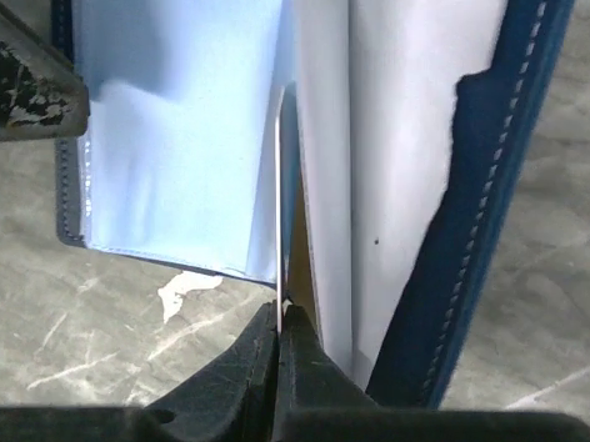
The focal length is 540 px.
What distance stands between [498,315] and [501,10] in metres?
0.090

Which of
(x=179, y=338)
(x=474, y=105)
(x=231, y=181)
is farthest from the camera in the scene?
(x=179, y=338)

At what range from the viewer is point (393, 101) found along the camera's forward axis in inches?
5.72

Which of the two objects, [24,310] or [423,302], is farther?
[24,310]

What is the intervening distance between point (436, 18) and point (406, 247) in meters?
0.061

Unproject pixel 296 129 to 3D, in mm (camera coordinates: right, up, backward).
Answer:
(1, 25, -149)

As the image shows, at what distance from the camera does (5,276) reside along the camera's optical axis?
213mm

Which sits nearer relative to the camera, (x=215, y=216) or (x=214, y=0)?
(x=214, y=0)

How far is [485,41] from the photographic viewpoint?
14.2 cm

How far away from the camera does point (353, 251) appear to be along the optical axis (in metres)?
0.150

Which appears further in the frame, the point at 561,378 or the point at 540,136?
the point at 561,378

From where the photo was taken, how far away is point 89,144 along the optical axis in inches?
6.82

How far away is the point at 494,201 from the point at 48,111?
11.6cm

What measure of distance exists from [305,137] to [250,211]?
39 mm

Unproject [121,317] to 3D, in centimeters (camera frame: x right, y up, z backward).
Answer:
(-6.6, -3.7, -20.6)

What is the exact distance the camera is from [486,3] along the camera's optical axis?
0.140 meters

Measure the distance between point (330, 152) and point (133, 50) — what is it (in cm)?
6.8

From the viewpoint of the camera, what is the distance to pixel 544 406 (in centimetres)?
17.6

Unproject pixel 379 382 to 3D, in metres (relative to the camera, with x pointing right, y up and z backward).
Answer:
(0.025, -0.048, -0.158)

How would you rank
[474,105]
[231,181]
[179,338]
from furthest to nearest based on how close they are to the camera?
[179,338] → [231,181] → [474,105]

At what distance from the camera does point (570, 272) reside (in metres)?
0.160

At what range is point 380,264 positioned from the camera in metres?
0.152

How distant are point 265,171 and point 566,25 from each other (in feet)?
0.292
